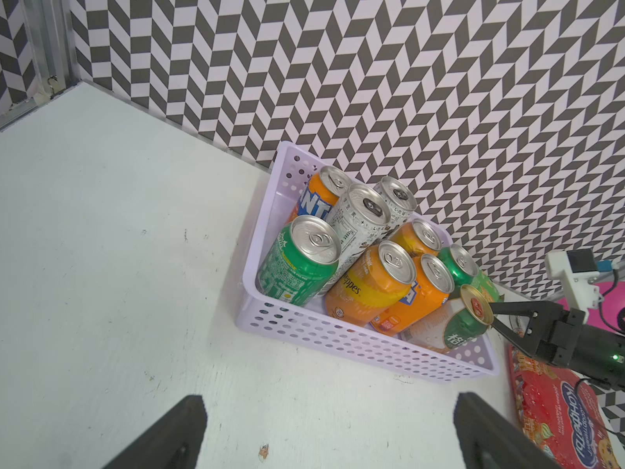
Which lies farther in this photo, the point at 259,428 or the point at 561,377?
the point at 561,377

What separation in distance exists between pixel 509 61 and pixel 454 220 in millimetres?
270

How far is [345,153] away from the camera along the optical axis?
0.466m

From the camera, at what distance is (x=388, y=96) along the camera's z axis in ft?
1.329

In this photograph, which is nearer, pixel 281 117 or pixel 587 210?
pixel 281 117

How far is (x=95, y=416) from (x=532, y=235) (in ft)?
2.527

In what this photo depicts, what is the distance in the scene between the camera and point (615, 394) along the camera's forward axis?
1.933 feet

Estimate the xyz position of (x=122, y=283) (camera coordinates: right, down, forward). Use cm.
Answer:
(-18.6, 4.6, 25.8)

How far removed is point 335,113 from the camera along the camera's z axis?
42.3 cm

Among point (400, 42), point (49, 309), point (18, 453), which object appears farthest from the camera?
point (400, 42)

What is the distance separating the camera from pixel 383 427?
0.972 ft

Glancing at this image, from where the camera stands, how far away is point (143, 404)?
0.212 metres

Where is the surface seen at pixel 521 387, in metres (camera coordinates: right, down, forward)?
(0.360, 0.247, 0.431)

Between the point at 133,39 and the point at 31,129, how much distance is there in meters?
0.162

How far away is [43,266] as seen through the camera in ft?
0.783

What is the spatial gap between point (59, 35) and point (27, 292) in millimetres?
310

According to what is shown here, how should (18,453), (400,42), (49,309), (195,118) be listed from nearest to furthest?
(18,453) → (49,309) → (400,42) → (195,118)

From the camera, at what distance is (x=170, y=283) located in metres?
0.279

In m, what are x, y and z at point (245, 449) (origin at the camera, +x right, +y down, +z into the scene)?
(-0.060, 0.179, 0.224)

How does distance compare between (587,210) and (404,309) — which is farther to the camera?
(587,210)

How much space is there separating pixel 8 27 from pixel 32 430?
1.262 ft

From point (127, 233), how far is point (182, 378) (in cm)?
15.8

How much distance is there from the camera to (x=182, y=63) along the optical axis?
0.385 metres
